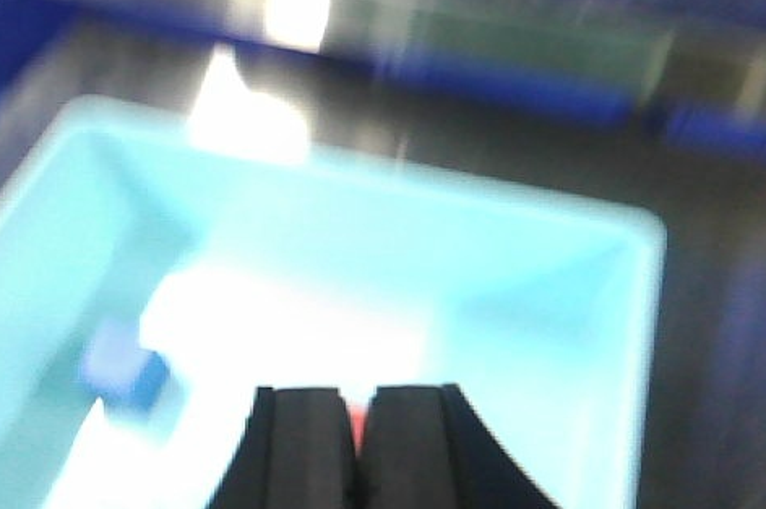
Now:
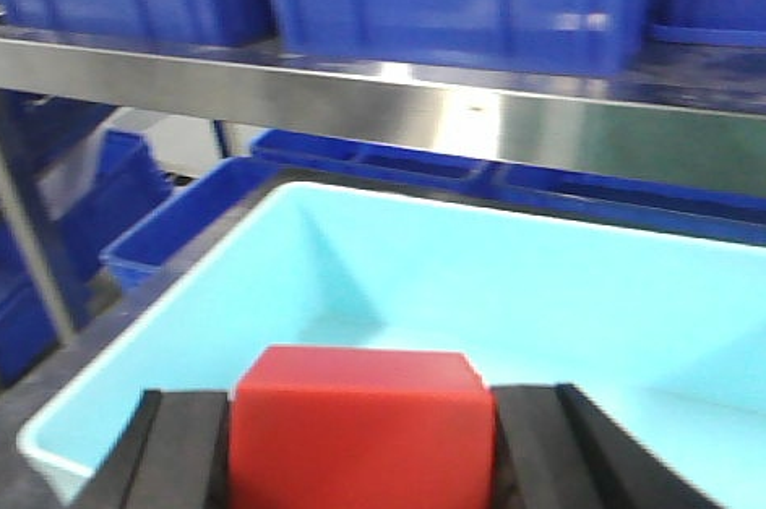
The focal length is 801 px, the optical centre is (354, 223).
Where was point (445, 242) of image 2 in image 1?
[260, 182]
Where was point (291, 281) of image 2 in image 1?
[97, 210]
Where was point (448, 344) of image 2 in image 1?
[270, 268]
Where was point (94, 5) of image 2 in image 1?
out of view
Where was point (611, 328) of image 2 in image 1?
[425, 263]
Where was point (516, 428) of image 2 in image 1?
on the gripper
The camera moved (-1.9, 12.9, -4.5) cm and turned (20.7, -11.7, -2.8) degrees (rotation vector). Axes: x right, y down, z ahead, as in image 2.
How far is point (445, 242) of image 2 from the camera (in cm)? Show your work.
In image 1: (260, 182)
Lens distortion: small
With the camera's turn undone = (260, 182) rotated by (-20.7, 11.7, 2.8) degrees = (420, 480)
Parallax in y = 480 - 242 = 238 px
Pixels from centre = 480 - 223 = 257 px
Depth = (focal length * move down - pixels from centre * move ahead) / parallax = (801 * 12.9 - 257 * (-4.5)) / 238 = (10332.9 - (-1156.5)) / 238 = 11489.4 / 238 = 48.3 cm
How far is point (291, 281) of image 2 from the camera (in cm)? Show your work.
In image 1: (97, 210)
Lens distortion: small
With the camera's turn undone = (97, 210) rotated by (-20.7, 11.7, 2.8) degrees = (254, 496)
Parallax in y = 496 - 281 = 215 px
Pixels from centre = 496 - 223 = 273 px
Depth = (focal length * move down - pixels from centre * move ahead) / parallax = (801 * 12.9 - 273 * (-4.5)) / 215 = (10332.9 - (-1228.5)) / 215 = 11561.4 / 215 = 53.8 cm
